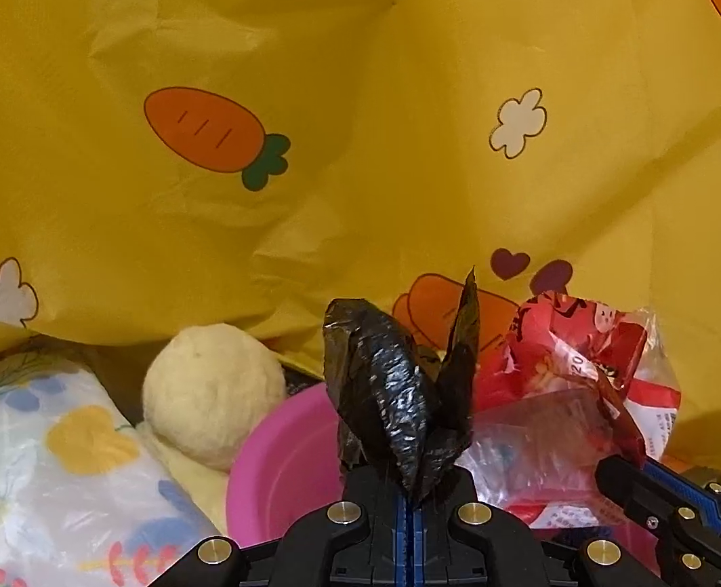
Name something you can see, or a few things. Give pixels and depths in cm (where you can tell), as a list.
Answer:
- pink basin (278,469): 22.1 cm
- floral plastic cloth (42,476)
- yellow carrot-print sheet (415,136): 41.4 cm
- cream fluffy ball (211,393): 32.2 cm
- crumpled black plastic bag (394,388): 9.7 cm

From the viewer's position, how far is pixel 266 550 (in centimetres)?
7.2

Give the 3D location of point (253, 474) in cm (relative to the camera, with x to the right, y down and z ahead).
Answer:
(-5.7, 9.1, 19.3)

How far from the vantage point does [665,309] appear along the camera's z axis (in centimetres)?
29.0

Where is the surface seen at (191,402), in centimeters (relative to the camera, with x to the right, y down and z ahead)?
(-14.4, 8.7, 31.7)

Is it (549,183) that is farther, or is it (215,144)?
(215,144)

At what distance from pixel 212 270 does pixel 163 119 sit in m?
0.178

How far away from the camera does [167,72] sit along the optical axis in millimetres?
328

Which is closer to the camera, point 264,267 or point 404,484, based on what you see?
point 404,484

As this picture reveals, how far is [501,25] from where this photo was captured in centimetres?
32.4

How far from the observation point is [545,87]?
1.015 ft

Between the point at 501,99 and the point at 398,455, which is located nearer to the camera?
the point at 398,455

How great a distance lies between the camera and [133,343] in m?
0.374

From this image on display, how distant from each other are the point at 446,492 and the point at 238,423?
0.277m

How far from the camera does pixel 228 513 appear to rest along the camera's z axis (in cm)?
16.7

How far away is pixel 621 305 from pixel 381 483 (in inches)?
12.82

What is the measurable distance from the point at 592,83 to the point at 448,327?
282 mm

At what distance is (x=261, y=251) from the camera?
0.479 meters
